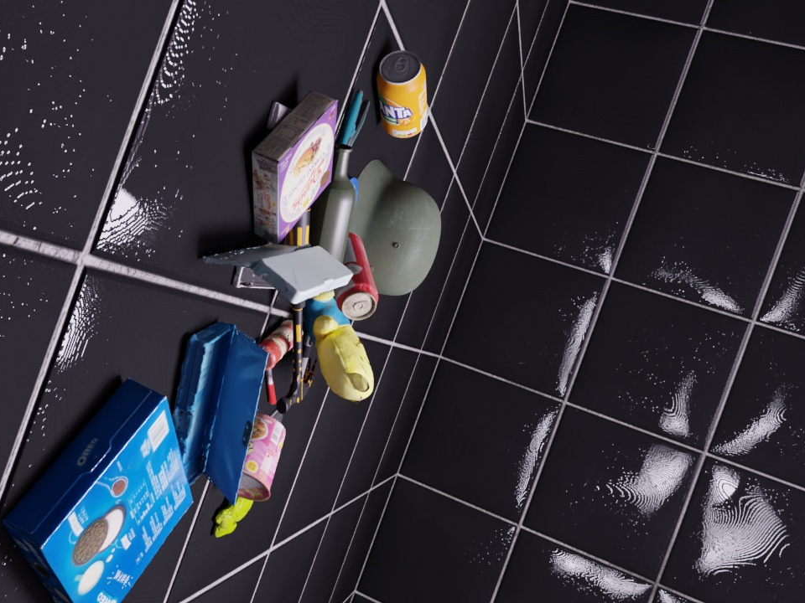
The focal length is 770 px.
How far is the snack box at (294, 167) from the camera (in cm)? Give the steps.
Opposite edges: (338, 106), (253, 217)
Physical span ~ 18.0 cm
Apparent span = sqrt((338 - 253)**2 + (217 - 106)**2) = 140 px
Distance = focal length * physical span / apparent span = 770 * 18.0 / 140 = 99.0 cm
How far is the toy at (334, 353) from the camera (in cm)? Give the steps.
Opposite edges: (317, 296), (359, 402)
Physical span ~ 18.9 cm
Apparent span = sqrt((359 - 317)**2 + (402 - 296)**2) = 114 px
Distance = focal length * physical span / apparent span = 770 * 18.9 / 114 = 127.7 cm
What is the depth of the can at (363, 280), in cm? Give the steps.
Opposite edges: (361, 239), (346, 317)
Physical span ~ 12.9 cm
Apparent span = sqrt((361 - 346)**2 + (317 - 239)**2) = 79 px
Distance = focal length * physical span / apparent span = 770 * 12.9 / 79 = 125.7 cm
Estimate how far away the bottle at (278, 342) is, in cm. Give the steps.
Opposite edges: (292, 321), (265, 370)
Physical span ~ 8.6 cm
Apparent span = sqrt((292 - 265)**2 + (370 - 321)**2) = 56 px
Distance = focal length * physical span / apparent span = 770 * 8.6 / 56 = 118.2 cm
